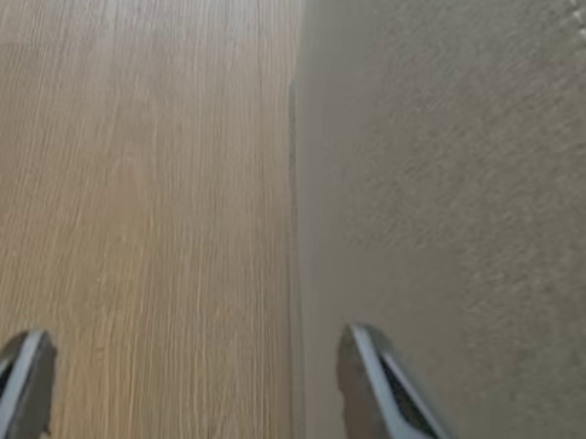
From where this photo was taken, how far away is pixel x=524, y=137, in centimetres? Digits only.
18.8

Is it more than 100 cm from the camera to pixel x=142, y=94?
No

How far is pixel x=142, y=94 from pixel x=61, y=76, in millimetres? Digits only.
74

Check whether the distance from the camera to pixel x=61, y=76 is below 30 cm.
No

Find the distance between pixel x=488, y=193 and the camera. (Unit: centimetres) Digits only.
19.2

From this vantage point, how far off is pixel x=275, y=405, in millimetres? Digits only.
451

